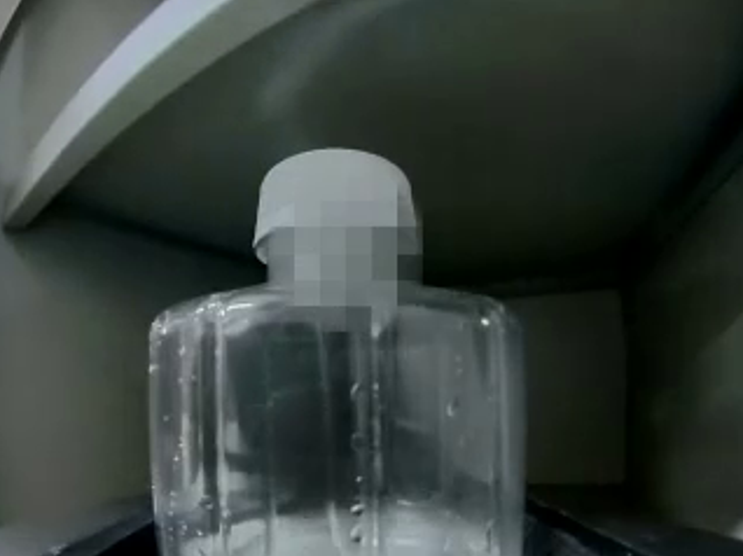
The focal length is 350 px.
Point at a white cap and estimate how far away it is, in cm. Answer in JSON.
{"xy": [318, 190], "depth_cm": 9.0}
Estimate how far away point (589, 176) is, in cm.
13.6
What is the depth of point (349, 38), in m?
0.074
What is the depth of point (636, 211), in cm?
16.5
